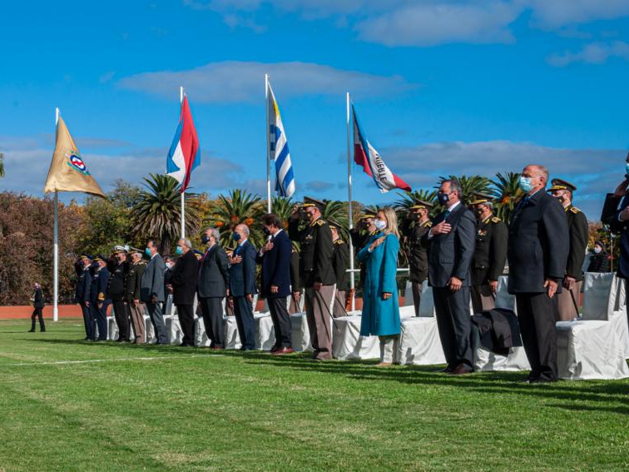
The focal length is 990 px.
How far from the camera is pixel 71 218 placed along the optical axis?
259 feet

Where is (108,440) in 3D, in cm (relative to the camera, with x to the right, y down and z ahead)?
(-135, 134, 647)

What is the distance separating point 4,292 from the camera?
7543cm

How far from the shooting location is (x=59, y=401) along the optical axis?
8.80 meters

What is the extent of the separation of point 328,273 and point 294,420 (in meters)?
6.79

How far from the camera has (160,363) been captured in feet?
44.3

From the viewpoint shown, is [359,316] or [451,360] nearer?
[451,360]

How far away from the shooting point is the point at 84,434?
679 centimetres

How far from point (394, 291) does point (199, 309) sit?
10.3 meters

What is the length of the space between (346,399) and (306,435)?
205 centimetres

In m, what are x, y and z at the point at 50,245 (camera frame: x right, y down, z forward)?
(-21.08, 0.73, 78.58)

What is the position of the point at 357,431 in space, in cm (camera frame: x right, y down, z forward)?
(29, 131, 666)

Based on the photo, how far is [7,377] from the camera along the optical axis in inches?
457

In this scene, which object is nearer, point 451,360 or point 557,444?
point 557,444

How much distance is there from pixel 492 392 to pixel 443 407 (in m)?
1.24

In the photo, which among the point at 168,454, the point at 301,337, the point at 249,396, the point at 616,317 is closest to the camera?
the point at 168,454

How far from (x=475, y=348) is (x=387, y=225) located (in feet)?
6.64

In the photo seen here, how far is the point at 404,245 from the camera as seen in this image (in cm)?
7343

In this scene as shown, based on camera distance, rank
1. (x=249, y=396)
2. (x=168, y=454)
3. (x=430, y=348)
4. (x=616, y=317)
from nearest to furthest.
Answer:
(x=168, y=454)
(x=249, y=396)
(x=616, y=317)
(x=430, y=348)

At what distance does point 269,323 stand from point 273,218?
2822 mm

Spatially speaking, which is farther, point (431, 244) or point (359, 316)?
point (359, 316)

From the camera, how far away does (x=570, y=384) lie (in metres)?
9.69

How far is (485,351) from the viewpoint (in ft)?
38.7
